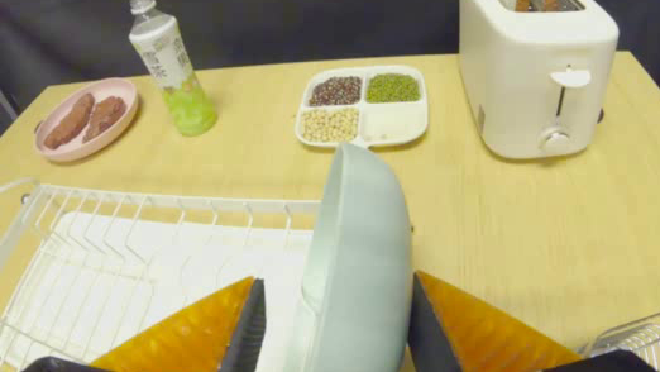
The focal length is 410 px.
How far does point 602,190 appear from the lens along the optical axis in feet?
1.216

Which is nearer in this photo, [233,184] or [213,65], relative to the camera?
[233,184]

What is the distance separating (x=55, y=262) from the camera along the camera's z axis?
39.4 cm

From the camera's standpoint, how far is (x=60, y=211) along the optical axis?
447 mm

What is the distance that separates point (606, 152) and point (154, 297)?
52.8 cm

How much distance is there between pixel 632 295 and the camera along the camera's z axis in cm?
27.3

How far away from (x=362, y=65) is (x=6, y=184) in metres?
0.657

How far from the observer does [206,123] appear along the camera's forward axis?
1.783ft

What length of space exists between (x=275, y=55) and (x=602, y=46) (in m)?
0.559

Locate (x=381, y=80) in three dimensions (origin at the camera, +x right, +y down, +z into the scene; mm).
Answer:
(74, -172, 564)

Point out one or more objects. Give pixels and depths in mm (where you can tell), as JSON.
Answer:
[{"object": "white wire dish rack", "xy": [84, 266]}, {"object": "pink plate", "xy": [86, 119], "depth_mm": 601}, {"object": "white toaster", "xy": [536, 70], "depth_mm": 319}, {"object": "pale green plate", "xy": [352, 316]}, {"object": "bottle", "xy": [170, 70], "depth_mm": 459}, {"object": "wooden table", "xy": [589, 228], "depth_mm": 342}]

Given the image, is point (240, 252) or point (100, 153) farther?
point (100, 153)

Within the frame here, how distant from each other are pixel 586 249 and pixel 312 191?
0.288 m

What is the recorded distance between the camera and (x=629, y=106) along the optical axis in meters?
0.458

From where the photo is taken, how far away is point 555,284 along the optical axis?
1.016 feet

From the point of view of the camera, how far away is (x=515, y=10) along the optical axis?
359mm

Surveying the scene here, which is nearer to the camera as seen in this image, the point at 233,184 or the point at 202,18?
the point at 233,184

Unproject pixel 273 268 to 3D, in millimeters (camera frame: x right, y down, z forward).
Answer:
(-51, 89, 369)
